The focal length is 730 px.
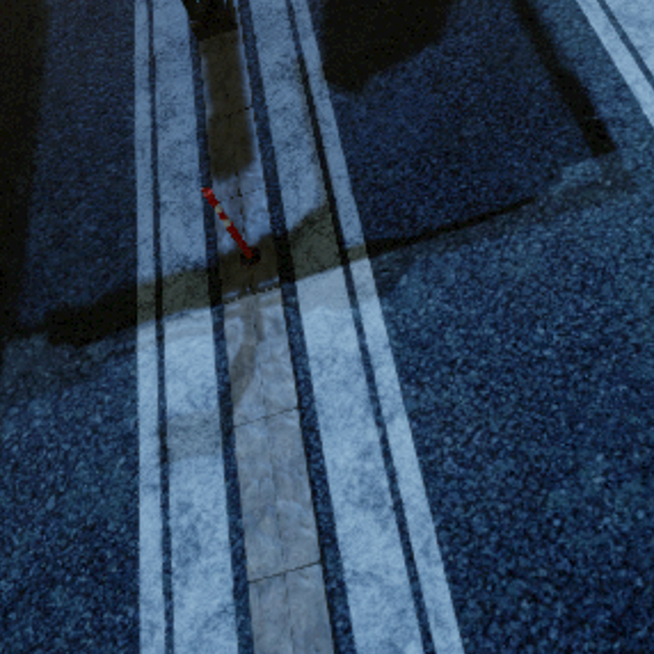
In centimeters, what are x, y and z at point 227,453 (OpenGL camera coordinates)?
(-77, -101, -603)

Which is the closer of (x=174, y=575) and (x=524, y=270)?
(x=174, y=575)

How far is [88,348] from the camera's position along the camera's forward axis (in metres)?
7.01

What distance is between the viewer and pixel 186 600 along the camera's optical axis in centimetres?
549

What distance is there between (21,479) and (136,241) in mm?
2475

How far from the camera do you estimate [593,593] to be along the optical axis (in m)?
4.63

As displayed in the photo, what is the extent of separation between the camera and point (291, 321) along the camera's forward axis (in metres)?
6.49

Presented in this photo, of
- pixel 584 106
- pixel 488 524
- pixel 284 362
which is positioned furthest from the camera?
pixel 584 106

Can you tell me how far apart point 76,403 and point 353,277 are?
2.67m

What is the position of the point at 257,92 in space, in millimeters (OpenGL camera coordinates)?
(-749, 2635, -8235)

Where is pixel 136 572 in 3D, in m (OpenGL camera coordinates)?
(-1.40, -1.83, -5.72)

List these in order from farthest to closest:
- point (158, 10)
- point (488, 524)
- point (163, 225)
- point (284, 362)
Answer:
point (158, 10) > point (163, 225) > point (284, 362) > point (488, 524)

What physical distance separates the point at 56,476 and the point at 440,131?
466cm

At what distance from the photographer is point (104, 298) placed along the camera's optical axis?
7278mm

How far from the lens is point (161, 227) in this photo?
7546 mm

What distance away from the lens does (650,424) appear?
504cm

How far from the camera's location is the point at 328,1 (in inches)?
342

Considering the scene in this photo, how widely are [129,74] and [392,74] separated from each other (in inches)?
133

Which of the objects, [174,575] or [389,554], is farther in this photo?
[174,575]

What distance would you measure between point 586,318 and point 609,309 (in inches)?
7.6

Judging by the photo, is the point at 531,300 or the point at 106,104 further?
the point at 106,104

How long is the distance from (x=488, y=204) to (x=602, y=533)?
119 inches

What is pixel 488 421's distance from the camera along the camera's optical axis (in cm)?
543
